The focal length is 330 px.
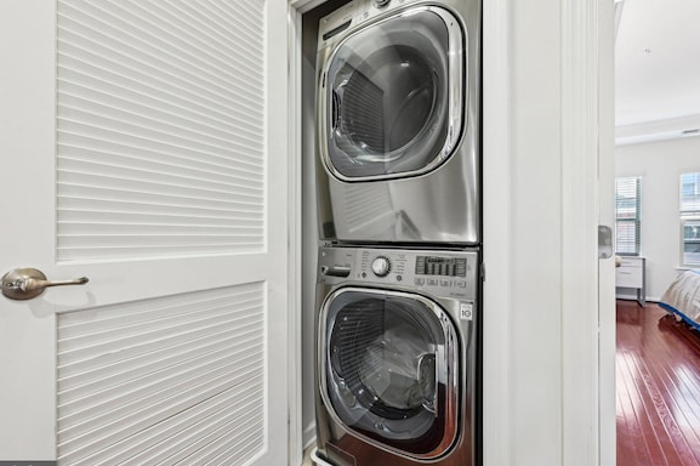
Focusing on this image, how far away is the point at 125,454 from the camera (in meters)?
0.86

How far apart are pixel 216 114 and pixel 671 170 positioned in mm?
6251

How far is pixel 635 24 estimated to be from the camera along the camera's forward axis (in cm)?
239

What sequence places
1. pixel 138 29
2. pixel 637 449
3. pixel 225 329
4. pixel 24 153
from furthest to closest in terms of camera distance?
pixel 637 449 > pixel 225 329 > pixel 138 29 > pixel 24 153

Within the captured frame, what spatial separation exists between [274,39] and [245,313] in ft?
3.29

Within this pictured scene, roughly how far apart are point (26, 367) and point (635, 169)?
667 cm

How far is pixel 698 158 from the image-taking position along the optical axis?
4458 mm

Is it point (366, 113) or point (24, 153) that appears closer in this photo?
point (24, 153)

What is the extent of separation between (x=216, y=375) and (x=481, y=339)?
0.82 metres

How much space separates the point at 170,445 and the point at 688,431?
7.99 feet

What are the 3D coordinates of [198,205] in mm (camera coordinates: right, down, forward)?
(-454, -82, 1008)

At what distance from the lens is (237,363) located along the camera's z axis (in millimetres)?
1115

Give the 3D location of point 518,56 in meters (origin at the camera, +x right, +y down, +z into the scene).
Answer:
(0.49, -0.51, 0.94)

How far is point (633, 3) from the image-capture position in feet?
7.05

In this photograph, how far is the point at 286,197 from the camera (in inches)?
51.6

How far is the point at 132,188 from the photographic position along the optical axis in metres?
0.86

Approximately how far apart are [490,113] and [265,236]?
847mm

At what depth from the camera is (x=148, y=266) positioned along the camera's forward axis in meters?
0.88

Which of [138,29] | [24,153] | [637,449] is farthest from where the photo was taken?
[637,449]

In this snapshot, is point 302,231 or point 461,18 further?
point 302,231

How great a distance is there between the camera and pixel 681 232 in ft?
15.0

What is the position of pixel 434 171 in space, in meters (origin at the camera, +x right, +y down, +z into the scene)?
(0.27, -0.19, 1.03)

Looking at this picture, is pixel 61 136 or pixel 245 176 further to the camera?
pixel 245 176
